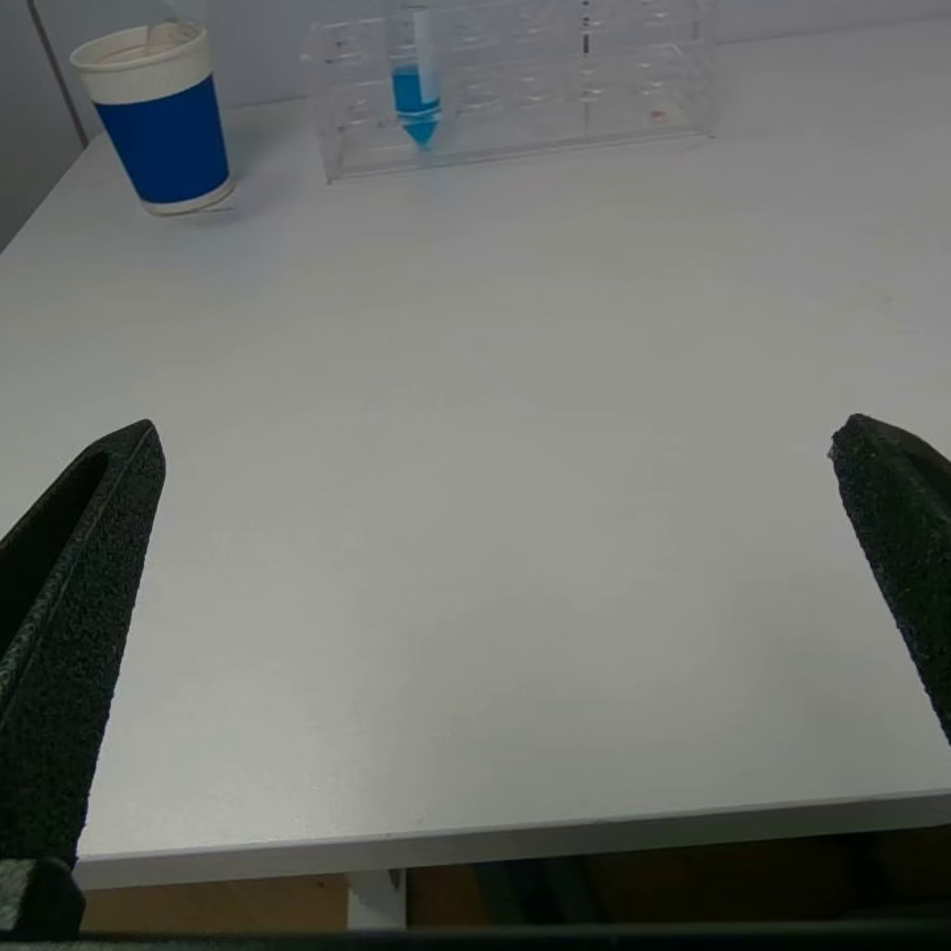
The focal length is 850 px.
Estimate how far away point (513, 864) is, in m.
0.238
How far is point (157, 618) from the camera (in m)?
0.283
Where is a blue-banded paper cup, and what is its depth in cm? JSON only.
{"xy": [148, 81], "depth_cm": 45.9}
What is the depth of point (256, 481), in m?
0.327
